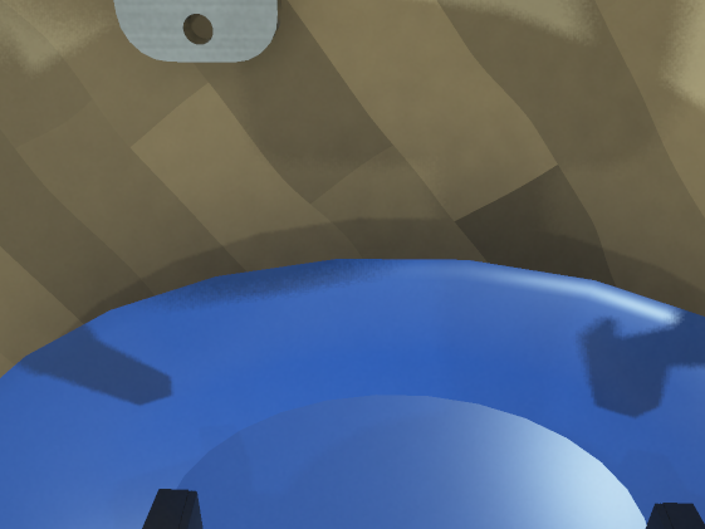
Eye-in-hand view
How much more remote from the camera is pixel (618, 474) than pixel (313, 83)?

2.8 centimeters

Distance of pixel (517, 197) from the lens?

10.5 centimeters

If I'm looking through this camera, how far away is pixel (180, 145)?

10.4 centimeters

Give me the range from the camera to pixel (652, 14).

9.0 centimeters

